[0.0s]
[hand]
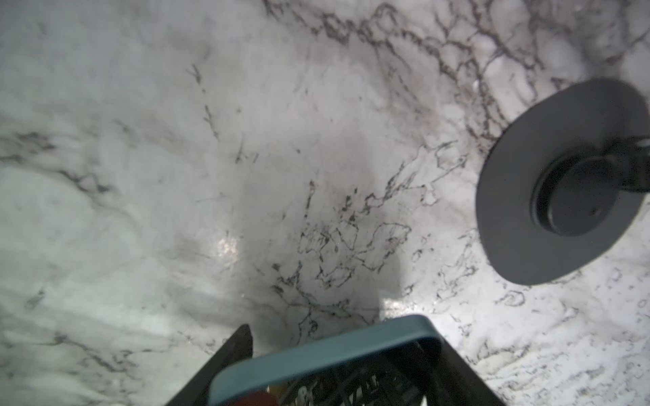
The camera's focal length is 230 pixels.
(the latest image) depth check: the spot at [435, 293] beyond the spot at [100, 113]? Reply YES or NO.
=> YES
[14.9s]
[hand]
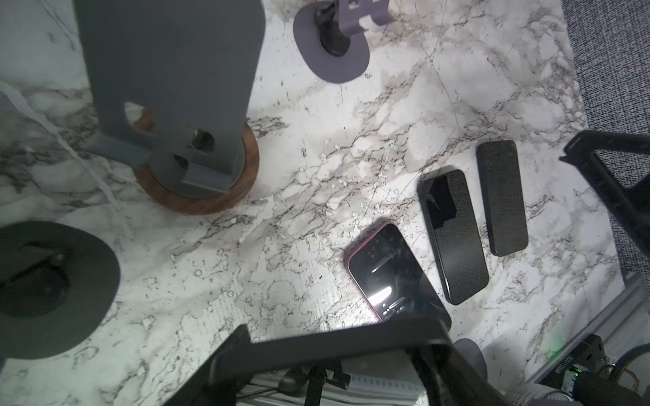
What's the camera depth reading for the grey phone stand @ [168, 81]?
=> roughly 101 mm
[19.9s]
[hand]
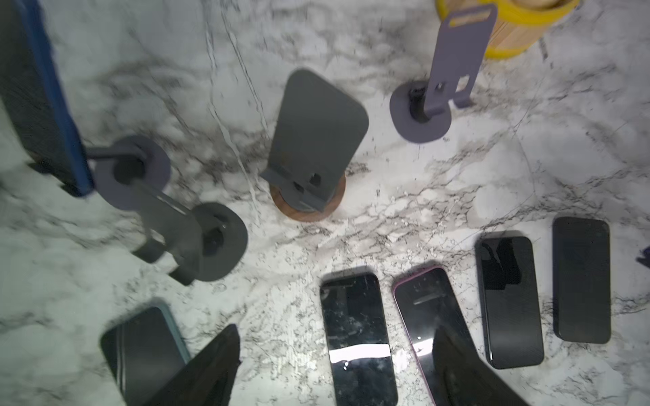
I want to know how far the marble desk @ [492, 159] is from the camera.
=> roughly 299 mm
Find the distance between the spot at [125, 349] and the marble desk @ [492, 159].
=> roughly 477 mm
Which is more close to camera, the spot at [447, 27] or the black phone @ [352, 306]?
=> the spot at [447, 27]
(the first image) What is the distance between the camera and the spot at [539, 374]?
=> roughly 133 mm
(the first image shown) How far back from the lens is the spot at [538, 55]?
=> roughly 81 mm
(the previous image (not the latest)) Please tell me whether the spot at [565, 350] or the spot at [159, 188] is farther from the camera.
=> the spot at [565, 350]
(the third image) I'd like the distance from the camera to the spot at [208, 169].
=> roughly 269 mm
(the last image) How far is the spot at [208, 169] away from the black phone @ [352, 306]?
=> roughly 226 mm
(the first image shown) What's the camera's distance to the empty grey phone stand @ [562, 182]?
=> roughly 92 mm
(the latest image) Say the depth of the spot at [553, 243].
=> roughly 296 mm
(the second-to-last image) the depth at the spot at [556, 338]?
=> roughly 342 mm
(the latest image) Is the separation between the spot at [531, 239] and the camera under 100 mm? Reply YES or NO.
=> NO
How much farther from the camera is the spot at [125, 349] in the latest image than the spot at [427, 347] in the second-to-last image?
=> 167 mm
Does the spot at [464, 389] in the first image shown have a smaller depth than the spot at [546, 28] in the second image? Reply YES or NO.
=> YES
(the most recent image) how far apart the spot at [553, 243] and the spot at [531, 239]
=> roughly 29 mm
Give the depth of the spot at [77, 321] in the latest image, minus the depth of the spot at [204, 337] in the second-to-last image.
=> 65 mm
